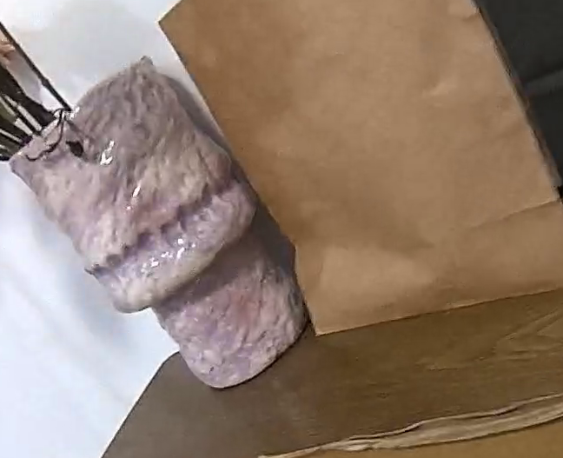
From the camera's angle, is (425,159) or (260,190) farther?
(260,190)

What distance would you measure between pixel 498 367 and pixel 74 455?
77.0 centimetres

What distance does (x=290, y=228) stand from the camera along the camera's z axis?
0.466 meters

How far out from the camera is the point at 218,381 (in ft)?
1.604

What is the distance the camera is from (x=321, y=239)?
451 millimetres

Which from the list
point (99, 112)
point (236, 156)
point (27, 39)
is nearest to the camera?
point (99, 112)

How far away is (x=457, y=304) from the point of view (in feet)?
1.292

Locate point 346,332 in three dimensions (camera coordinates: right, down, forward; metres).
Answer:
(0.046, 0.073, 0.453)

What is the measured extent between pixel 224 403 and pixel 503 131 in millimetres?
282

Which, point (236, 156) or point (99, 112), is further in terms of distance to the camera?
point (236, 156)

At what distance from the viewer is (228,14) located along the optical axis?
1.333 ft

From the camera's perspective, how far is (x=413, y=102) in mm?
356

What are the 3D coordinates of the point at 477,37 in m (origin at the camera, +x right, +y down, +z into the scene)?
(0.096, -0.105, 0.322)

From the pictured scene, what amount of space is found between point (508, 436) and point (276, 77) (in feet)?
0.910

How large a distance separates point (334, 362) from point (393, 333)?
0.149 ft

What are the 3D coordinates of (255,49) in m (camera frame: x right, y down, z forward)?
(-0.020, -0.116, 0.406)

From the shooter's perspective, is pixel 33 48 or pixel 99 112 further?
pixel 33 48

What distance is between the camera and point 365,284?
1.415 ft

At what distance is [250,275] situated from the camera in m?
0.474

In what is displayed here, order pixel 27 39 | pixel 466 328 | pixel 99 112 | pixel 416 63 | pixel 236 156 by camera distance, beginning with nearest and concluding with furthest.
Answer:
pixel 416 63, pixel 466 328, pixel 99 112, pixel 236 156, pixel 27 39

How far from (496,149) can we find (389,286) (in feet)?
0.402

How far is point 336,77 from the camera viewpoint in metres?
0.378

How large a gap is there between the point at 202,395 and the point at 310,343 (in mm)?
106
